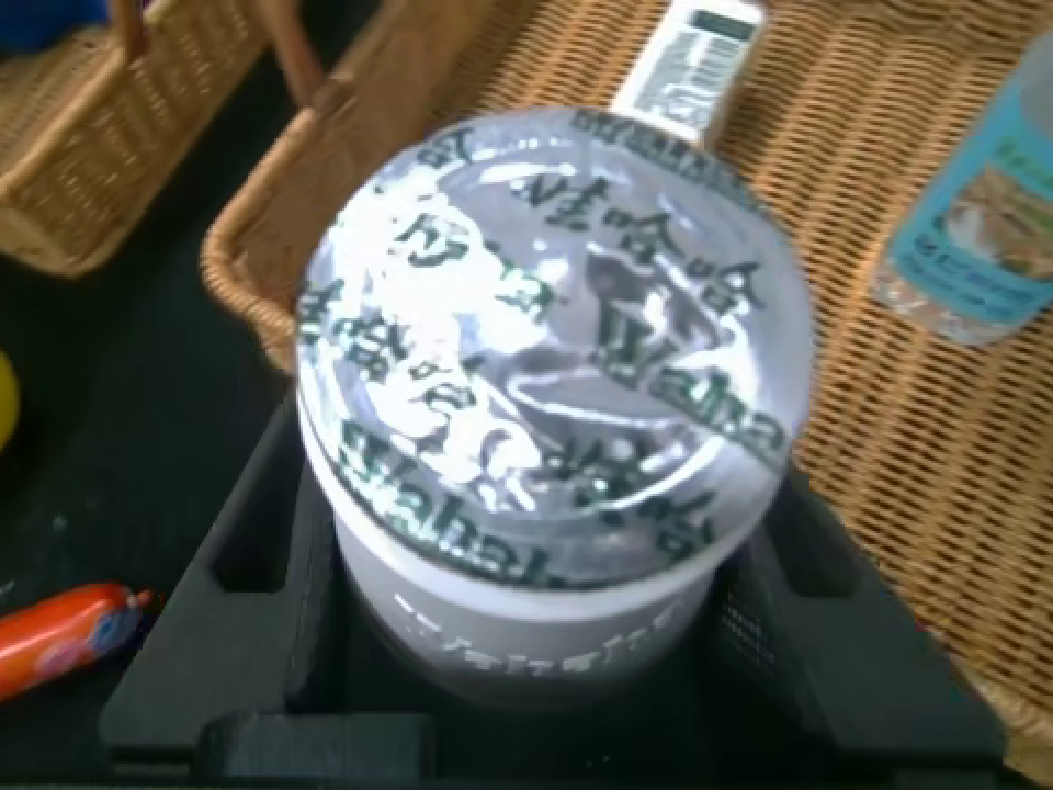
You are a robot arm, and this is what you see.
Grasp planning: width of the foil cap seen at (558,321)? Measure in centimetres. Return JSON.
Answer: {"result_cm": 5.7}
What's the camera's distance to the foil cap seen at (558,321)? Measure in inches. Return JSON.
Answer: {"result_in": 3.0}
